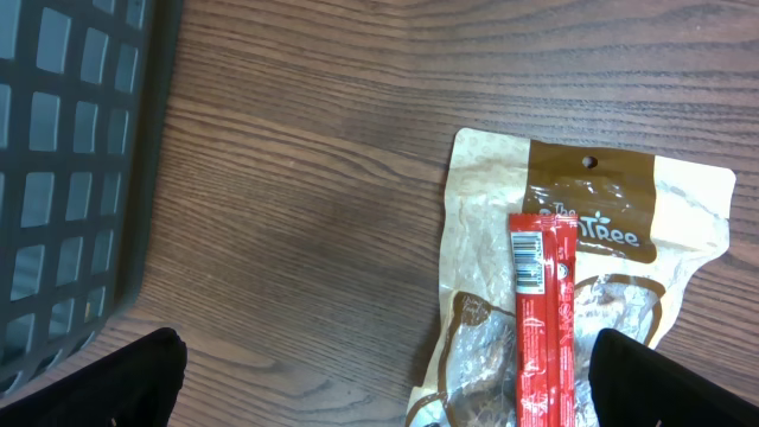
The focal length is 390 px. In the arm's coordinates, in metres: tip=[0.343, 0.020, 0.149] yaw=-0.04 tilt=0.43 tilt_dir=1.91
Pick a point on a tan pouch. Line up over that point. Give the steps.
Tan pouch: at (649, 201)
Where the gripper would land: (419, 253)
Gap right in the image ≈ 0.127 m
Gap up in the image ≈ 0.036 m
Image right, in the arm's axes = (cos(yaw), sin(yaw)) = (cos(-0.04), sin(-0.04)) = (0.999, -0.040)
Image up, in the arm's axes = (-sin(yaw), cos(yaw)) = (0.040, 0.999)
Move = gap right × image right + gap up × image up = 0.127 × (0.999, -0.040) + 0.036 × (0.040, 0.999) = (0.128, 0.031) m
Goal = tip + move = (0.343, 0.020) + (0.128, 0.031) = (0.471, 0.051) m
Length of the move = √(0.128² + 0.031²) = 0.132 m
Lined up already (within 0.02 m)? 0.132 ≥ 0.02, so no
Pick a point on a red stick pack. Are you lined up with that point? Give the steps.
Red stick pack: at (543, 233)
Where the gripper would land: (419, 253)
Gap right in the image ≈ 0.067 m
Gap up in the image ≈ 0.019 m
Image right, in the arm's axes = (cos(yaw), sin(yaw)) = (cos(-0.04), sin(-0.04)) = (0.999, -0.040)
Image up, in the arm's axes = (-sin(yaw), cos(yaw)) = (0.040, 0.999)
Move = gap right × image right + gap up × image up = 0.067 × (0.999, -0.040) + 0.019 × (0.040, 0.999) = (0.068, 0.016) m
Goal = tip + move = (0.343, 0.020) + (0.068, 0.016) = (0.411, 0.036) m
Length of the move = √(0.068² + 0.016²) = 0.070 m
Lined up (within 0.02 m)? 0.070 ≥ 0.02, so no
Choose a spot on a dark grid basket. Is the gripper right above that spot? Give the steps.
Dark grid basket: at (85, 48)
Where the gripper would land: (419, 253)
Gap right in the image ≈ -0.158 m
Gap up in the image ≈ 0.107 m
Image right, in the arm's axes = (cos(yaw), sin(yaw)) = (cos(-0.04), sin(-0.04)) = (0.999, -0.040)
Image up, in the arm's axes = (-sin(yaw), cos(yaw)) = (0.040, 0.999)
Move = gap right × image right + gap up × image up = -0.158 × (0.999, -0.040) + 0.107 × (0.040, 0.999) = (-0.154, 0.113) m
Goal = tip + move = (0.343, 0.020) + (-0.154, 0.113) = (0.189, 0.133) m
Length of the move = √((-0.154)² + 0.113²) = 0.191 m
Lined up (within 0.02 m)? 0.191 ≥ 0.02, so no
